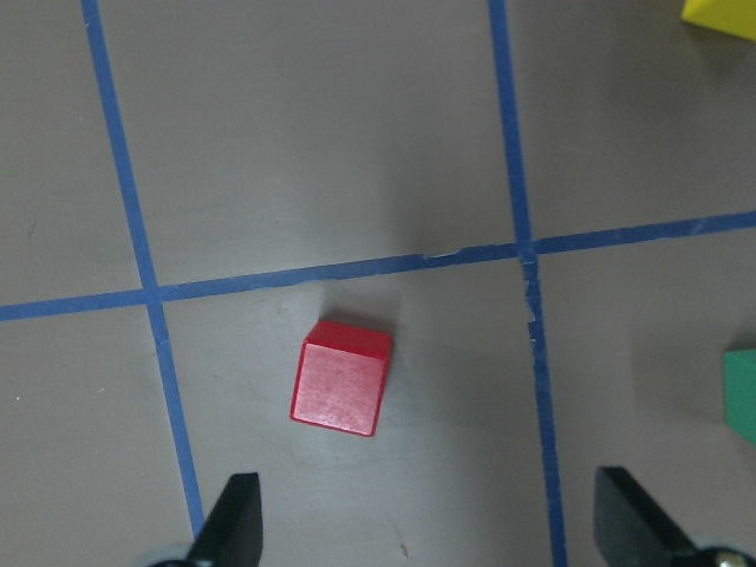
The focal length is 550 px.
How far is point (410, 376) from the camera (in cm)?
34.2
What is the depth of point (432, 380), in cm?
34.1
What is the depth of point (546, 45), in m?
0.304
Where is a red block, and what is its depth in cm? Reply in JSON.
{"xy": [343, 371], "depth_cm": 29.0}
